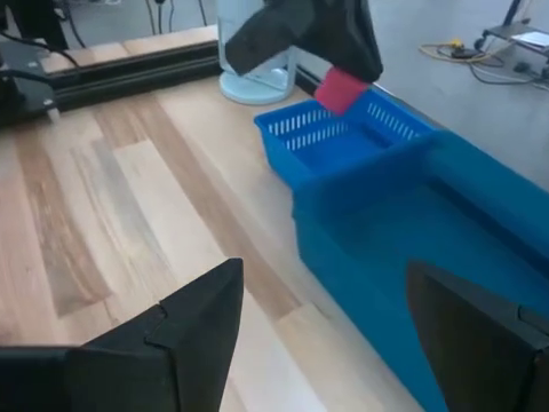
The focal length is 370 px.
Distance (the point at (502, 31), the small pink-red cube at (343, 87)) = 327.8 centimetres
Distance (the point at (228, 111), the point at (366, 135)) = 18.0 centimetres
Distance (the point at (255, 292), the point at (16, 219)) = 23.3 centimetres
